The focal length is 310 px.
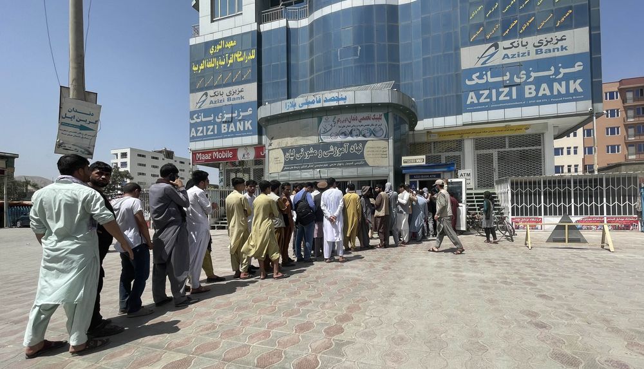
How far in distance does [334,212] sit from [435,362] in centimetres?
397

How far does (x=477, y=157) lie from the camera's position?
20.3 m

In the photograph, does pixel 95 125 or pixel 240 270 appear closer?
pixel 95 125

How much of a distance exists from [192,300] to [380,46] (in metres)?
20.9

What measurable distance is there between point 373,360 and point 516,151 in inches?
830

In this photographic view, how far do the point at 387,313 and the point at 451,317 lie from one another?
65cm

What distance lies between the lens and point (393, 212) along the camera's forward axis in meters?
8.25

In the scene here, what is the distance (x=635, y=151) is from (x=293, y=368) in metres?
62.4

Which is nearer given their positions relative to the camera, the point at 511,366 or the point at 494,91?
the point at 511,366

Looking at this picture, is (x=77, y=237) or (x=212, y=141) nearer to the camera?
(x=77, y=237)

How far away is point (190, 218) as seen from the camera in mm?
4453

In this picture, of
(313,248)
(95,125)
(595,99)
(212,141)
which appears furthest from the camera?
(212,141)

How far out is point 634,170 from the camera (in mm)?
31062

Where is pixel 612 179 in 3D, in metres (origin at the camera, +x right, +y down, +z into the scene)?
(10.53, -0.16, 11.27)

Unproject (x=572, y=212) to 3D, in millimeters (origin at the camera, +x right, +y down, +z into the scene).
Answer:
(9374, 1062, 11656)

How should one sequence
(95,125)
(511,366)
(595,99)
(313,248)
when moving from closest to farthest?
(511,366) < (95,125) < (313,248) < (595,99)

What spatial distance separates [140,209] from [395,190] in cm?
1367

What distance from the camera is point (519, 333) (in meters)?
2.79

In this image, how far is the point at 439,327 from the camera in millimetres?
2963

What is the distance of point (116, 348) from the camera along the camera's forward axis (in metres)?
2.70

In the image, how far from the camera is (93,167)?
10.8 ft

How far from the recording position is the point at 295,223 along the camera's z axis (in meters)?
6.82

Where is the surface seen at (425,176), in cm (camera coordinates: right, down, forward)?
(526, -39, 1582)
